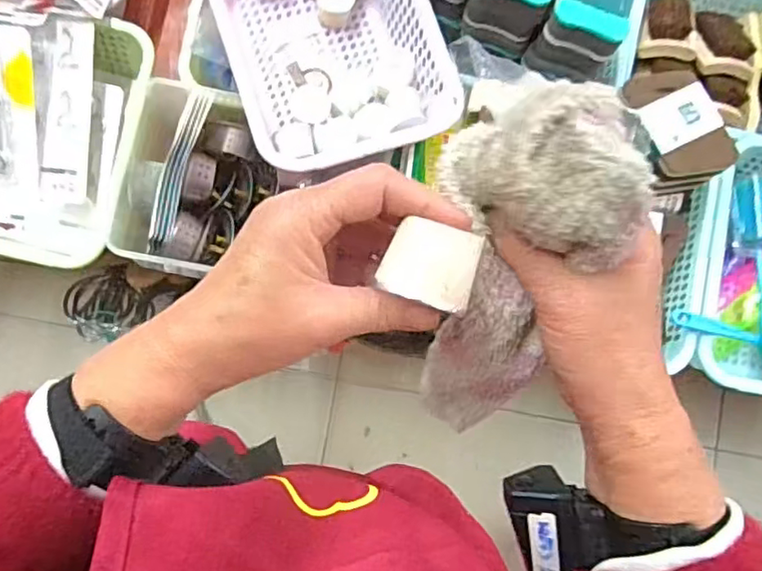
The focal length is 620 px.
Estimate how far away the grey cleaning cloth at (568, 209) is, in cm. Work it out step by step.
Endpoints: (635, 119), (424, 399)
Physical size: about 17.6 cm
Apparent size = sqrt((635 - 424)^2 + (399 - 119)^2) = 351 px
Depth = focal length * physical size / apparent size = 620 * 17.6 / 351 = 31.1 cm
